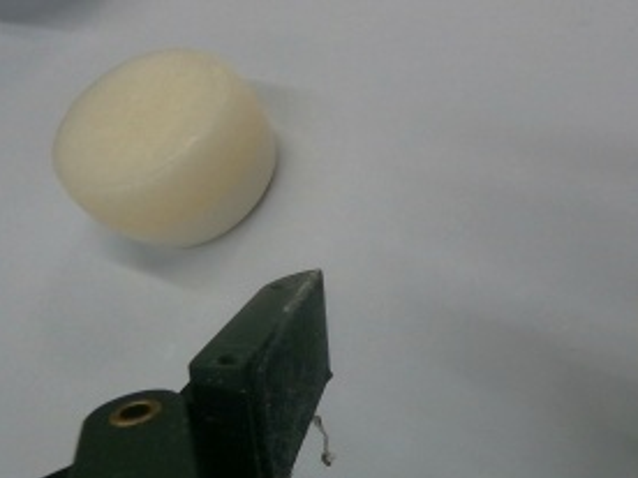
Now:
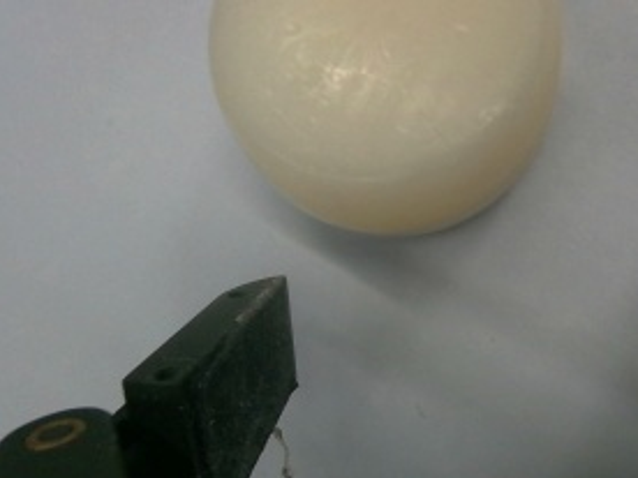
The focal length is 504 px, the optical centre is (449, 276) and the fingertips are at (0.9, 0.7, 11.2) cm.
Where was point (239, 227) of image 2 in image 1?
[90, 267]
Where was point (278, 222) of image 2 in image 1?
[116, 259]
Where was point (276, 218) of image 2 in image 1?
[111, 254]
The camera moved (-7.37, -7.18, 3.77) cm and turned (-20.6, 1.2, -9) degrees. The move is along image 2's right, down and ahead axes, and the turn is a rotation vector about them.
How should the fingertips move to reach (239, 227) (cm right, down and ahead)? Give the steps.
Same point in image 1: (90, 267)
Lens distortion: small
Without the rotation = (90, 267) rotated by (20.6, -1.2, 9) degrees = (59, 9)
Parallax in y = 9 − 227 = -218 px
Pixels from centre = 9 − 276 = -267 px
Depth = (focal length × move down − pixels from centre × move ahead) ÷ parallax = (504 × (-7.18) − (-267) × 3.77) ÷ (-218) = (-3618.72 − (-1006.59)) ÷ (-218) = -2612.13 ÷ (-218) = 12.0 cm
Right of the camera = (x − centre x) × depth ÷ focal length = (239 − 449) × 12.0 ÷ 504 = -5.0 cm
Down from the camera = (y − centre y) × depth ÷ focal length = (227 − 276) × 12.0 ÷ 504 = -1.2 cm
From the fingertips = (right, down, depth) − fingertips = (-5.0, -1.2, 12.0) − (0.9, 0.7, 11.2) = (-5.9, -1.9, 0.8) cm
Between the fingers? no
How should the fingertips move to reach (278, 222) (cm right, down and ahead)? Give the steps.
Same point in image 1: (116, 259)
Lens distortion: small
Without the rotation = (116, 259) rotated by (20.6, -1.2, 9) degrees = (88, 4)
Parallax in y = 4 − 222 = -218 px
Pixels from centre = 4 − 276 = -272 px
Depth = (focal length × move down − pixels from centre × move ahead) ÷ parallax = (504 × (-7.18) − (-272) × 3.77) ÷ (-218) = (-3618.72 − (-1025.44)) ÷ (-218) = -2593.28 ÷ (-218) = 11.9 cm
Right of the camera = (x − centre x) × depth ÷ focal length = (278 − 449) × 11.9 ÷ 504 = -4.0 cm
Down from the camera = (y − centre y) × depth ÷ focal length = (222 − 276) × 11.9 ÷ 504 = -1.3 cm
From the fingertips = (right, down, depth) − fingertips = (-4.0, -1.3, 11.9) − (0.9, 0.7, 11.2) = (-4.9, -2.0, 0.7) cm
Between the fingers? maybe
